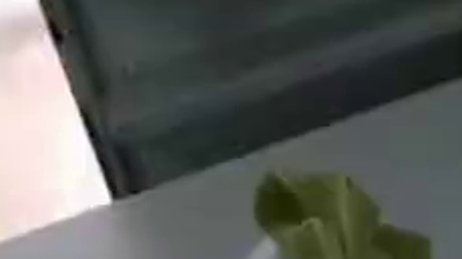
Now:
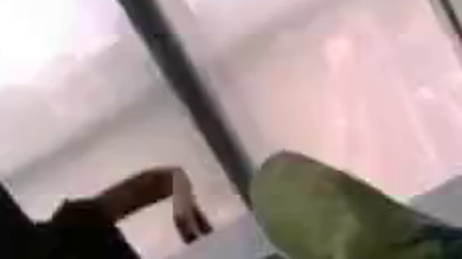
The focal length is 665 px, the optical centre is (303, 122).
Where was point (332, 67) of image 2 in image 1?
out of view
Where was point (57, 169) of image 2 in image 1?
out of view
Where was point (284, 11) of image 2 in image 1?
out of view
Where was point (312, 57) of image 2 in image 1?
out of view
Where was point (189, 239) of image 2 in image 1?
out of view
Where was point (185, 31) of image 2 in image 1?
out of view
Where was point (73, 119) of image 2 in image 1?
out of view
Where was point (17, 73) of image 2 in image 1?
out of view
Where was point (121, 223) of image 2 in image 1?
out of view
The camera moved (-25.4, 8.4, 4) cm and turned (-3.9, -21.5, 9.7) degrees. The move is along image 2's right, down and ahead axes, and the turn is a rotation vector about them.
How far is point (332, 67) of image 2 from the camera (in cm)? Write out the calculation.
Same point in image 1: out of view, so can't triangulate
Depth ≈ 178.9 cm
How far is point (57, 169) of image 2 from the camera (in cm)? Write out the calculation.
Same point in image 1: out of view, so can't triangulate
Depth ≈ 194.5 cm
